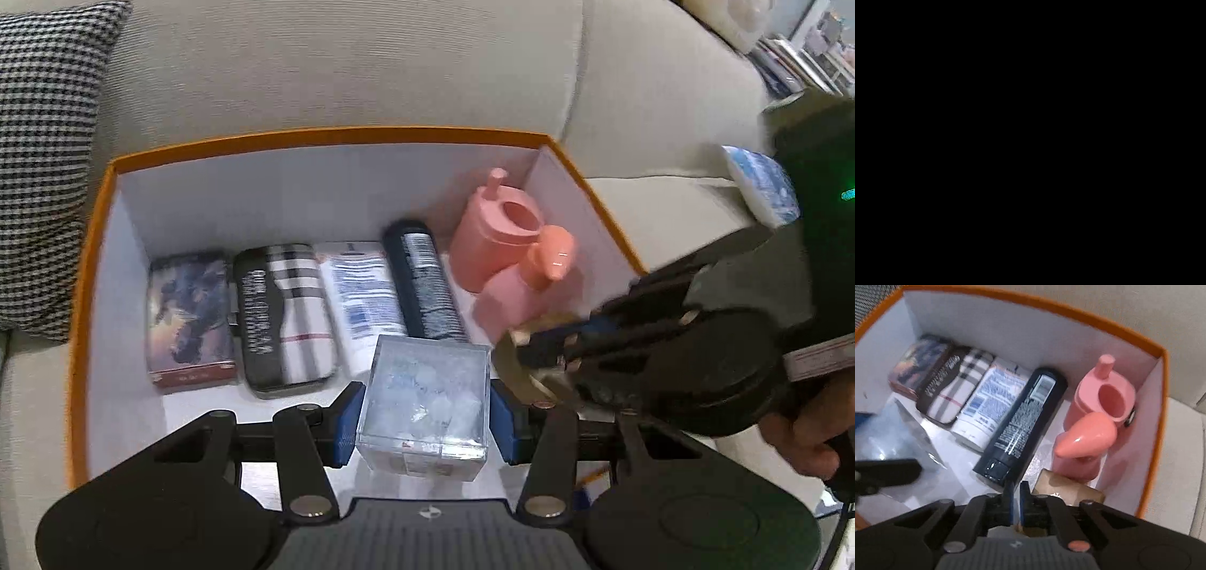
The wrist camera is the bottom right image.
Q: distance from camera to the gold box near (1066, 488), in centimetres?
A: 16.8 cm.
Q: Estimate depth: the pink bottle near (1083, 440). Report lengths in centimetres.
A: 12.4 cm.
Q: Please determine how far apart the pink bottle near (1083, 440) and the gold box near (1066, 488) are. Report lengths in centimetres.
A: 6.1 cm.
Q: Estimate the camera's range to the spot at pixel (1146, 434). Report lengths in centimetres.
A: 13.3 cm.
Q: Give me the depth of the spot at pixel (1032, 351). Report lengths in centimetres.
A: 21.3 cm.
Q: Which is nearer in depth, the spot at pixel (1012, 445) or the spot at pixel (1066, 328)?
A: The spot at pixel (1066, 328).
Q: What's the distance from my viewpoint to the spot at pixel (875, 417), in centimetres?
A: 11.4 cm.
